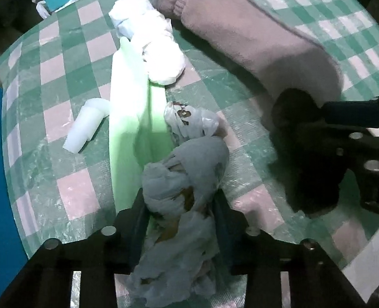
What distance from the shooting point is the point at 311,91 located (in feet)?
0.426

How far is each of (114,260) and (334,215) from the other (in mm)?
160

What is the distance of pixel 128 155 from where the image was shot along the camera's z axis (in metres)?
0.141

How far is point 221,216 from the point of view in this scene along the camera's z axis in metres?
0.093

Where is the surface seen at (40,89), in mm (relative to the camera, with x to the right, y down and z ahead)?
(-151, -64, 150)

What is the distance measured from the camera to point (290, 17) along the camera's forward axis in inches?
7.43

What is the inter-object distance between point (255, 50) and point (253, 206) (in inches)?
4.75

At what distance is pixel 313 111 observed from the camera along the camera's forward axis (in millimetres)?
116

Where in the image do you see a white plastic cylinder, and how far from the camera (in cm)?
(87, 125), 13.8 cm

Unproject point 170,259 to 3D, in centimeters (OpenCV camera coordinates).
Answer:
(-0.8, 4.7, 7.9)

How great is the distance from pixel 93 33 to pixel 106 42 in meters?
0.026

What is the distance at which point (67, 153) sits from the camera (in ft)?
0.459

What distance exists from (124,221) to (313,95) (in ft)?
0.513

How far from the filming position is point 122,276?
0.381ft

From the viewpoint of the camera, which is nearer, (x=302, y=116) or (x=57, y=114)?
(x=302, y=116)

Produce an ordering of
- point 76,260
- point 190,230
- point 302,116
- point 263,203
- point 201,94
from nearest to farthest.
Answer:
point 76,260, point 190,230, point 302,116, point 263,203, point 201,94

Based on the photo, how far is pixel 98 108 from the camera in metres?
0.144

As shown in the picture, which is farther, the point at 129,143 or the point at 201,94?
the point at 201,94
